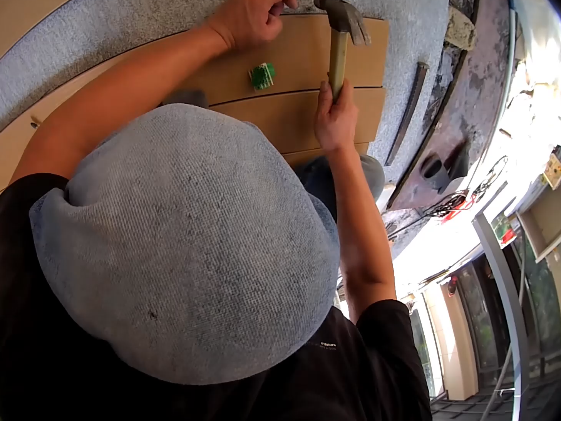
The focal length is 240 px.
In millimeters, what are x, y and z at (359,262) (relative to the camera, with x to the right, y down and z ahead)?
(134, 86, 381)

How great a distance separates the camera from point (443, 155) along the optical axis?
798 mm

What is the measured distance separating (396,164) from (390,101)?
25.3cm

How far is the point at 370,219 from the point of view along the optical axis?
1.238ft

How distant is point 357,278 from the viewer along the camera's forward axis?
38.3 centimetres

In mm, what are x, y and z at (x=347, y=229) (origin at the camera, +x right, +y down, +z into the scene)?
(115, 32, 395)

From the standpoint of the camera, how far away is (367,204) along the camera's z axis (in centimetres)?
38.7

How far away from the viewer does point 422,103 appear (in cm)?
50.3

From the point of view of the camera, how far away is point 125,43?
0.257 m

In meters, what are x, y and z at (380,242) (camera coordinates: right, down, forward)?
(0.166, 0.051, 0.368)

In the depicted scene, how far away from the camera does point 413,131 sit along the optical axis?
1.906ft

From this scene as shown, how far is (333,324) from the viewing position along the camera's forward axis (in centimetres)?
24.3

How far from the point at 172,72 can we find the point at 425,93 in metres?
0.585

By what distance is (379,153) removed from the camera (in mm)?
631
